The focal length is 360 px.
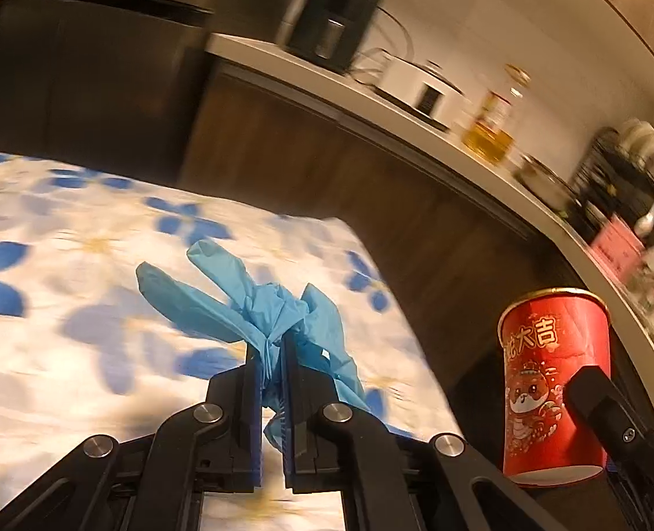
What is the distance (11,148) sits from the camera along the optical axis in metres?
0.71

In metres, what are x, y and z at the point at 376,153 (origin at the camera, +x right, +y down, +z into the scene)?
(0.118, -0.252, 0.788)

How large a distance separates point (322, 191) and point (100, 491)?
2.734 feet

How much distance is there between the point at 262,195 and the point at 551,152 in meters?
1.18

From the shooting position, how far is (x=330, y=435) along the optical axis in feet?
0.24

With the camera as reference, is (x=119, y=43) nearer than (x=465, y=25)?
Yes

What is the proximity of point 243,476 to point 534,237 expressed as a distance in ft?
3.18

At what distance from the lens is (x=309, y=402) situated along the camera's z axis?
85 mm

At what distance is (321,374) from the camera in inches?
3.82

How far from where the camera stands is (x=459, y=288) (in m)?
0.95

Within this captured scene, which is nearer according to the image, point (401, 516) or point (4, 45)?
point (401, 516)

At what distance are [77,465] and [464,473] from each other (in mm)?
77

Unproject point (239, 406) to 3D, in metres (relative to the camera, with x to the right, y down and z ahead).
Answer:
(-0.020, 0.034, 0.080)

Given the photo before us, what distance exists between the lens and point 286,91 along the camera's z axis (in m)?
0.73

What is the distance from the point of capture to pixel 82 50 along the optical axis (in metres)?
0.57

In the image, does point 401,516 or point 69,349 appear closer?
point 401,516

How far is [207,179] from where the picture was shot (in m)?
0.87
